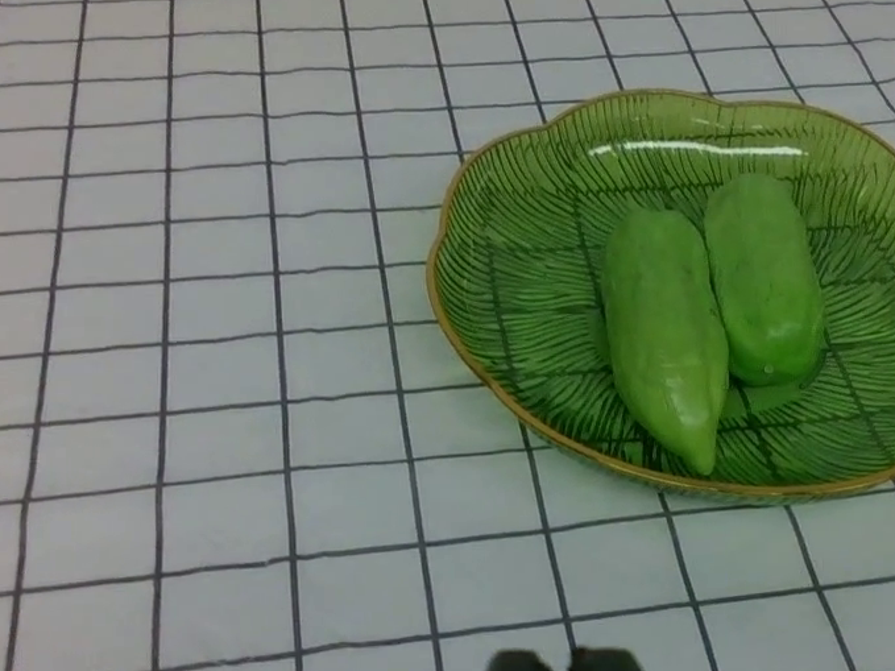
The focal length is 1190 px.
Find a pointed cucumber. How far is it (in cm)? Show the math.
Pixel: (667, 342)
Edge pixels: (610, 352), (724, 332)
Apparent size = √((724 − 610)² + (352 − 332)²) = 116 px
Physical size ≈ 4.5 cm
Depth = focal length × physical size ÷ apparent size = 1190 × 4.5 ÷ 116 = 46.2 cm
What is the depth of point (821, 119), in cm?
57.0
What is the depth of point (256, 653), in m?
0.411
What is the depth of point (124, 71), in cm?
62.6
